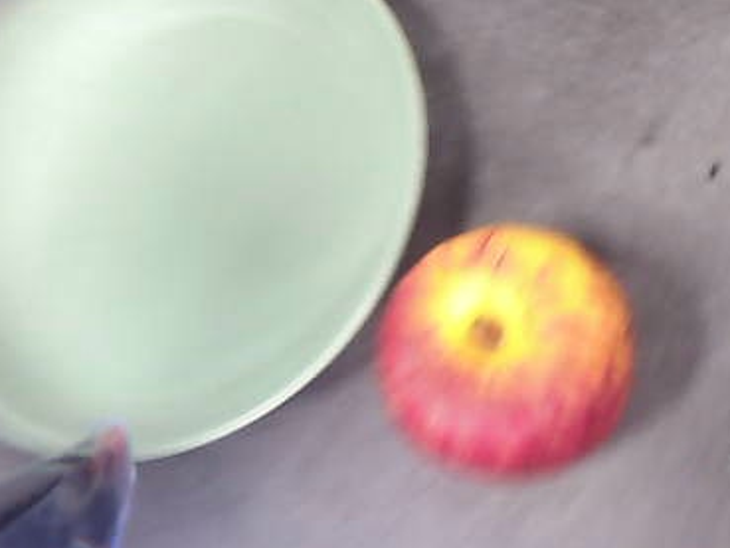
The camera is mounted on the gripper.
Operator: need to line the fingers up with the plate located at (159, 175), which way, left or right?
Robot: Left, judging by the image.
Operator: need to line the fingers up with the apple located at (507, 345), which way, left or right?
Robot: Right, judging by the image.
Operator: Tell me whether the jaws would still fall short of the apple located at (507, 345) once pushed 7.1 centimetres along their axis.
Robot: Yes.
Operator: how far ahead along the gripper direction is the plate located at (159, 175)
Robot: I'd say 22 centimetres.
